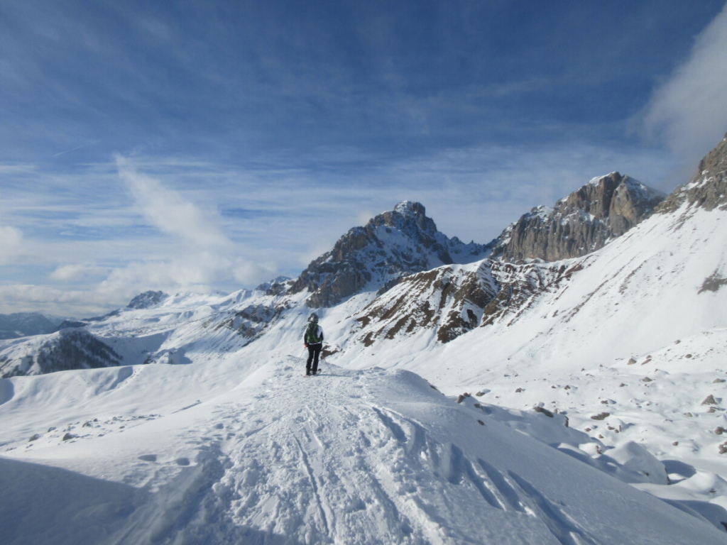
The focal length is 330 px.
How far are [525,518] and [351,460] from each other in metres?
2.84

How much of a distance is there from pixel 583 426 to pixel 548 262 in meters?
69.5

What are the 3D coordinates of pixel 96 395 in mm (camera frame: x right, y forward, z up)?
(-29997, 37094, -13824)

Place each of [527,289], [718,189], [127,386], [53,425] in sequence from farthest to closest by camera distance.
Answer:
[527,289] > [718,189] > [127,386] > [53,425]

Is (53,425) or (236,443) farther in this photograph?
(53,425)

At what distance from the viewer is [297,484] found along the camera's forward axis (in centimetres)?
520

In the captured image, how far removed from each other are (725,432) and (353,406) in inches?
475

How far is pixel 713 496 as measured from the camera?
7.49m

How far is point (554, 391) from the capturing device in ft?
55.6

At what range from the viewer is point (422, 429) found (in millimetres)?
7004

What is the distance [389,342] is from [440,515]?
2627 inches

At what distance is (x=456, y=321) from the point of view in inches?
2552

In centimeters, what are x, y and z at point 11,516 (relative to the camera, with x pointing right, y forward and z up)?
(-372, 349, -258)

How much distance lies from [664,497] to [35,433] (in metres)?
37.1

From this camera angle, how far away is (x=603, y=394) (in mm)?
15594

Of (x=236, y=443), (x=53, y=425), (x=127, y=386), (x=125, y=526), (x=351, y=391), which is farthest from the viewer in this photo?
(x=127, y=386)

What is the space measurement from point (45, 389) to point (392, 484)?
5317cm

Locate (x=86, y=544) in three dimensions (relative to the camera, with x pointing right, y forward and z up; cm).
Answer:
(-284, 339, -279)

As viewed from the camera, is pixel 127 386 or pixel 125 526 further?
pixel 127 386

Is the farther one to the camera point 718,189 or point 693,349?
point 718,189

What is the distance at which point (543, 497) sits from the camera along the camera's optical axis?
547cm

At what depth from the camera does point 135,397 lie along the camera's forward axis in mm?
33438

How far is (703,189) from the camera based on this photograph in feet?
163
